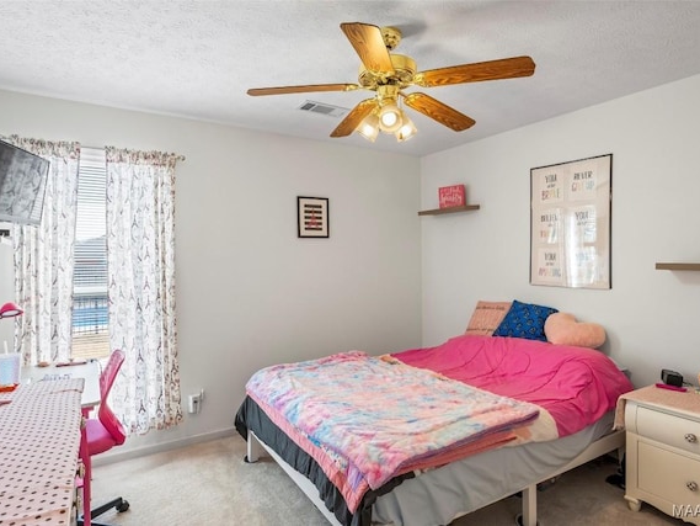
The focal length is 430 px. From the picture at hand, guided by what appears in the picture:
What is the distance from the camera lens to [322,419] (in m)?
2.23

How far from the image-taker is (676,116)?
107 inches

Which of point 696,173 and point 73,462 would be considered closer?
point 73,462

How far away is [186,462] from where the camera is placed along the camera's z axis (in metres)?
3.12

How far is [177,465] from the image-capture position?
309 centimetres

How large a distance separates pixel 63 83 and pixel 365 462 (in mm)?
2878

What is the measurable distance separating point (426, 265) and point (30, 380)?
3.53 meters

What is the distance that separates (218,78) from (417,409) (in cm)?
230

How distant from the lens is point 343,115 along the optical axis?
132 inches

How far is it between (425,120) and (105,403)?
9.64ft

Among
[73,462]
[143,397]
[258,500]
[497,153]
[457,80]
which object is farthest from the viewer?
[497,153]

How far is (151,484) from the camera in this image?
2.82 metres

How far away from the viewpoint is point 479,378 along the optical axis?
9.77ft

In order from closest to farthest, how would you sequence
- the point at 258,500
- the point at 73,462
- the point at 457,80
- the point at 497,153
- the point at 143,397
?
the point at 73,462 < the point at 457,80 < the point at 258,500 < the point at 143,397 < the point at 497,153

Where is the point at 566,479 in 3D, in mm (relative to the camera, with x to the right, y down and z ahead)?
(1409, 1408, 2759)

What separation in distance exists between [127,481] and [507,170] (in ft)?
12.4

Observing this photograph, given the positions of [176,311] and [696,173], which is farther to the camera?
[176,311]

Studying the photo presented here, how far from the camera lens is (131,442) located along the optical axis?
321 centimetres

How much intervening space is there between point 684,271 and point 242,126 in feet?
11.2

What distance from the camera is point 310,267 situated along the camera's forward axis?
4019mm

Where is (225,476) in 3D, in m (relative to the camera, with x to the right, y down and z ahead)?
(-0.84, 1.44, 2.92)

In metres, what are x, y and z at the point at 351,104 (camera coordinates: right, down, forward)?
(0.01, -1.15, 3.10)

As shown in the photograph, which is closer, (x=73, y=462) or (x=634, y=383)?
(x=73, y=462)
